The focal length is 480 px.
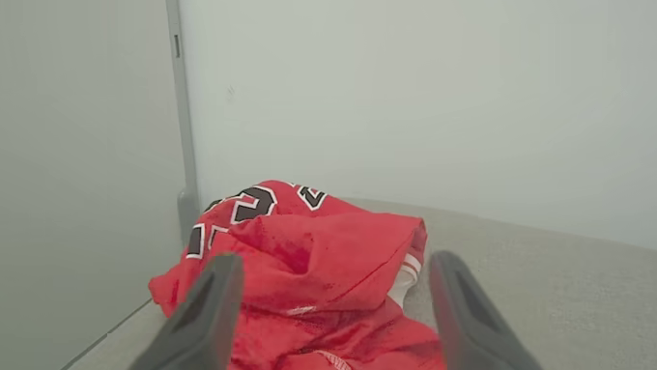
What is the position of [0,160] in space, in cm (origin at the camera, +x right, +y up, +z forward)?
(-40.9, 3.0, 60.3)

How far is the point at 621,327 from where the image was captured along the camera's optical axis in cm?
33.1

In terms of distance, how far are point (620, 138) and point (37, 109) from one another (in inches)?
30.24

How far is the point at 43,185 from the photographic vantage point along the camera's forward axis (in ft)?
2.172

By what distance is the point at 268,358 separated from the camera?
28.2 cm

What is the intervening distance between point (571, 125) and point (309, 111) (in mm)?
398

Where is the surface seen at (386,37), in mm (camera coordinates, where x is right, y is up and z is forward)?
(85, 215, 709)

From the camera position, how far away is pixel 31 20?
0.620 m

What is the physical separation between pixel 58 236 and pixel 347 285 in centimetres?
56.9

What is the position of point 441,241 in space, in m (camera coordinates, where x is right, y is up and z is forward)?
(0.112, -0.057, 0.467)

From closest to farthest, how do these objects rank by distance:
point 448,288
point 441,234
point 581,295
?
point 448,288 < point 581,295 < point 441,234

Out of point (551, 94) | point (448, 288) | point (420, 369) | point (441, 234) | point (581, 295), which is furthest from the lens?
point (551, 94)

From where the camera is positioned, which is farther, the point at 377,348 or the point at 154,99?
the point at 154,99

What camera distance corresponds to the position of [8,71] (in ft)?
1.968

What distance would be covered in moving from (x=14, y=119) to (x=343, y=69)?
451mm

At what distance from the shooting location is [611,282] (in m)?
0.394

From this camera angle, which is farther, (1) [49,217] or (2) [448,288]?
(1) [49,217]

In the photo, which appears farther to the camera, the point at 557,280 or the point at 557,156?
the point at 557,156

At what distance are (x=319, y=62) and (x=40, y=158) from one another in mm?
421

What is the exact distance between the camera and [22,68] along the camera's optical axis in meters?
0.617

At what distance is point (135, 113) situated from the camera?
79.4 cm

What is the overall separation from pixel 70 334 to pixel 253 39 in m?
0.556

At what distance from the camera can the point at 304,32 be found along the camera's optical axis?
29.99 inches
